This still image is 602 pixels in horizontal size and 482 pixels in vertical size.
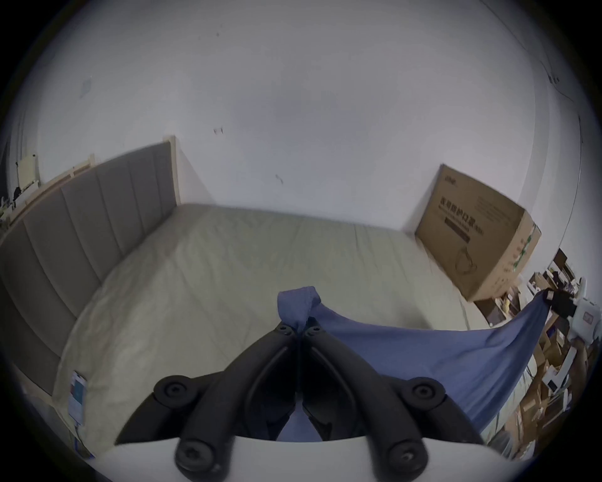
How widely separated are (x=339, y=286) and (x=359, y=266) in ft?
0.497

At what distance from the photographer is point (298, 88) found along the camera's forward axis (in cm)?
61.2

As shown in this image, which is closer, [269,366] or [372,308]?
[269,366]

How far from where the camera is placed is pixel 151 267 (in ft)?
1.509

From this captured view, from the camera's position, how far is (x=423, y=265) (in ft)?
2.438

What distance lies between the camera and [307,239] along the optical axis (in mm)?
754

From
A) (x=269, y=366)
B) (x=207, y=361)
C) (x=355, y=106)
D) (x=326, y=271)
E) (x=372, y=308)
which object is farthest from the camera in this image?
(x=355, y=106)

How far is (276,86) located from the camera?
1.981 feet

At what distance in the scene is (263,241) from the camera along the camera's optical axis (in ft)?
2.273

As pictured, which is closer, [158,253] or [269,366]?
[269,366]

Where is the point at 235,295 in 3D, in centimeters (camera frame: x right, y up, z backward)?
(-18.2, -14.9, -46.1)

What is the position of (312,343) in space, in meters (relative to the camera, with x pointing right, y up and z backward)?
(0.006, -0.050, -0.079)

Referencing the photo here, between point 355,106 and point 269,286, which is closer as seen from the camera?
point 269,286

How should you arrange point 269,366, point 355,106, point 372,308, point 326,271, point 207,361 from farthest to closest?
1. point 355,106
2. point 326,271
3. point 372,308
4. point 207,361
5. point 269,366

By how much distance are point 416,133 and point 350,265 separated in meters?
0.802

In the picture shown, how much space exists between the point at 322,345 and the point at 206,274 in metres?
0.522

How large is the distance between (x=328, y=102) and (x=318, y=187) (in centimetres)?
43.8

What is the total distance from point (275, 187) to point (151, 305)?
756 mm

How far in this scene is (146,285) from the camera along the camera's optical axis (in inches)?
15.75

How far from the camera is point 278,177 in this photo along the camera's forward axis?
0.863 m

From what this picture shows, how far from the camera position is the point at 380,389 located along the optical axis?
0.044 m

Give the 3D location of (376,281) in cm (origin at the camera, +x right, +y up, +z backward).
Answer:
(27.2, -14.4, -60.3)

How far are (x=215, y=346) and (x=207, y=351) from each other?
24 millimetres
